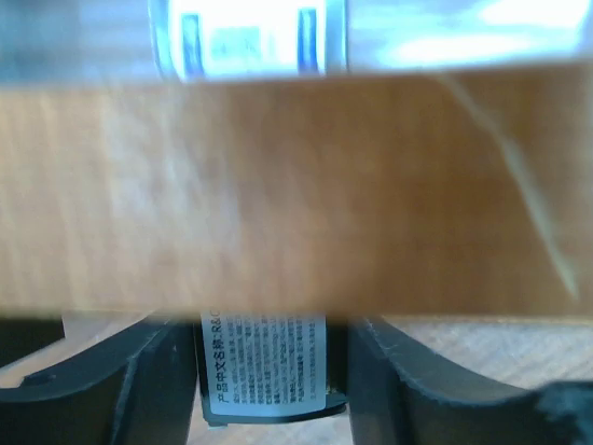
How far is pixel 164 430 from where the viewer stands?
9.3 centimetres

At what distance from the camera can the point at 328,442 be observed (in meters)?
0.198

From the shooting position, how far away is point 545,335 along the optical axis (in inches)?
7.11

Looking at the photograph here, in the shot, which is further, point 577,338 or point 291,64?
point 577,338

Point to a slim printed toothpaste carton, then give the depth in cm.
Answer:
(262,366), 12.1 cm

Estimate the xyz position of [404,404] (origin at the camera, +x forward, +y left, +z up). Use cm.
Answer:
(6.0, -1.6, -2.6)

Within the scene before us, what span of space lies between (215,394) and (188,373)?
1.4cm

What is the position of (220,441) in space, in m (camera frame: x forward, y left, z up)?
(0.205, 0.038, -0.108)

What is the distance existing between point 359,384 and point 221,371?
1.70 inches

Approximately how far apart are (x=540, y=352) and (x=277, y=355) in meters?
0.129

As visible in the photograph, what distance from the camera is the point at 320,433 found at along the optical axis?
0.649ft

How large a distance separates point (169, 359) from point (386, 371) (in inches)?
2.01

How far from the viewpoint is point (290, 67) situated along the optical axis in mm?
71

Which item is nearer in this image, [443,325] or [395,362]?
[395,362]

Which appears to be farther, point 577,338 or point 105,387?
point 577,338

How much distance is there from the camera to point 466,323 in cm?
18.5

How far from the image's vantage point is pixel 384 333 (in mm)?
99

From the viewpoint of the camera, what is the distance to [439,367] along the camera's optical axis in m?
0.078
